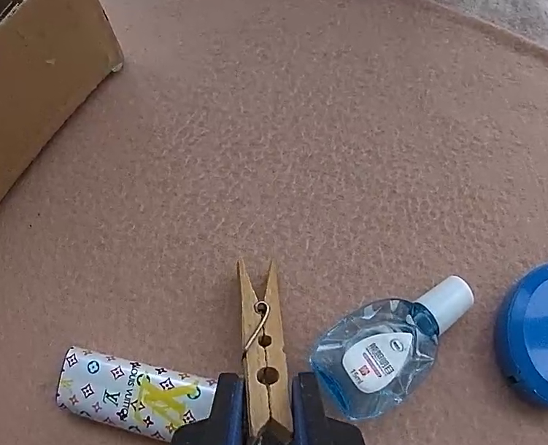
1. Check whether point (499, 148) lies at a greater depth than point (479, 413). Reply YES or NO.
YES
2. I want to know how far point (383, 348) is from the camera. Give it in mm.
124 mm
3. If I'm looking through this camera, how far away is point (468, 17), in mm?
204 mm
4. Which would the camera see as farther away: point (109, 443) or point (402, 217)?
point (402, 217)
5. Estimate the distance between the camera and point (421, 184). Give it in mm.
164 mm
